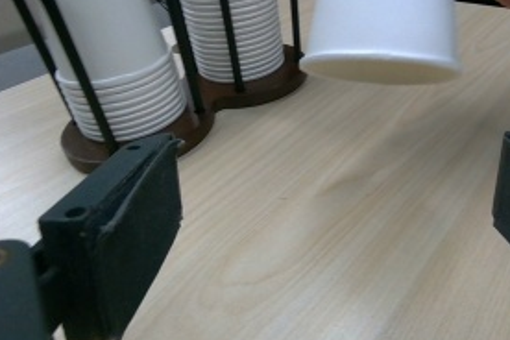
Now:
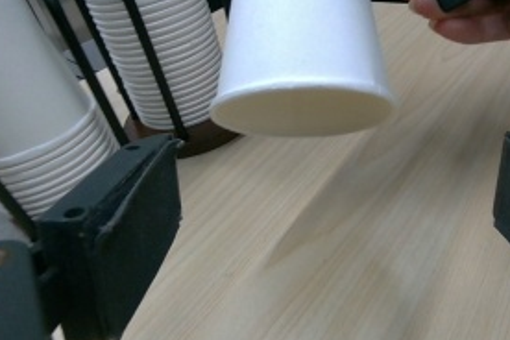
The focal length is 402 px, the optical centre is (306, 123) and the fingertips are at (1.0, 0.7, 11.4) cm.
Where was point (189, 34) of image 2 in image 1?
out of view
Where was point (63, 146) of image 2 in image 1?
[144, 79]
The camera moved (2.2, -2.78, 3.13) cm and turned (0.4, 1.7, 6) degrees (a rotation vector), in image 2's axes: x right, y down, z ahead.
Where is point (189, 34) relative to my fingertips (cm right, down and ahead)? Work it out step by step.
Match in image 1: out of view, so can't triangulate
Estimated depth ~ 26.4 cm
Right of the camera = (x - centre x) * depth / focal length = (189 - 306) * 26.4 / 402 = -7.7 cm
Down from the camera = (y - centre y) * depth / focal length = (34 - 123) * 26.4 / 402 = -5.8 cm
From the fingertips = (right, down, depth) - fingertips = (-7.7, -5.8, 26.4) - (1.0, 0.7, 11.4) = (-8.7, -6.5, 15.0) cm
Would the fingertips close on that exact spot? no
